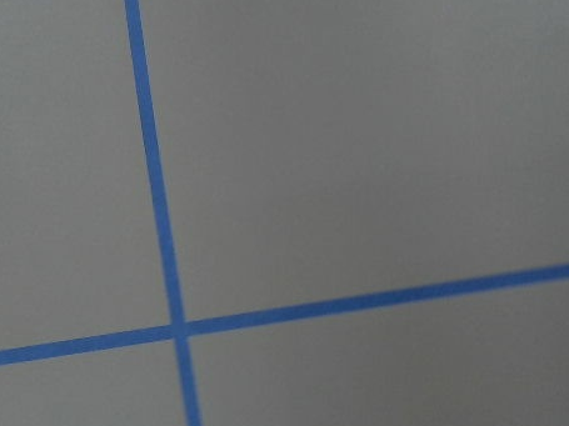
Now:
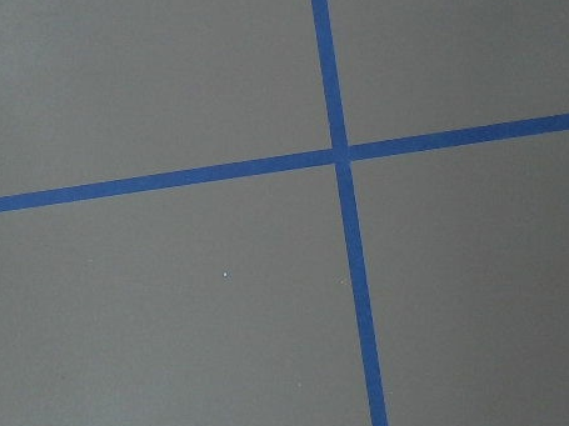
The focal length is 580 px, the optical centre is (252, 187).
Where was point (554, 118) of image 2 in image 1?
[370, 295]
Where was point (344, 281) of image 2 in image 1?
out of view
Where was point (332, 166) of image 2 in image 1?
[171, 342]
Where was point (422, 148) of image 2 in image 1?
[253, 324]
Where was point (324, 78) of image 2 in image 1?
[163, 258]
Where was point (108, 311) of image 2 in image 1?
out of view
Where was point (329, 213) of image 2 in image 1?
[169, 386]
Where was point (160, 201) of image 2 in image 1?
[9, 377]
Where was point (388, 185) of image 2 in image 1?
[223, 359]
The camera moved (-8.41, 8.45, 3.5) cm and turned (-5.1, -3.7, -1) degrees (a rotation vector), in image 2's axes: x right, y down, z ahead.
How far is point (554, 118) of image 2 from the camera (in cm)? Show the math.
In image 1: (370, 295)
Lens distortion: small
With the camera's turn undone = (370, 295) rotated by (5.1, 3.7, 1) degrees = (406, 246)
Parallax in x = 406 - 554 = -148 px
Pixels from centre = 406 - 252 = 154 px
Depth = (focal length * move right - pixels from centre * move ahead) / parallax = (580 * (-8.41) - 154 * 3.5) / (-148) = (-4877.8 - 539) / (-148) = -5416.8 / (-148) = 36.6 cm
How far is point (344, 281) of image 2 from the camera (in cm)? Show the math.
In image 1: out of view, so can't triangulate
Depth ~ 38.3 cm
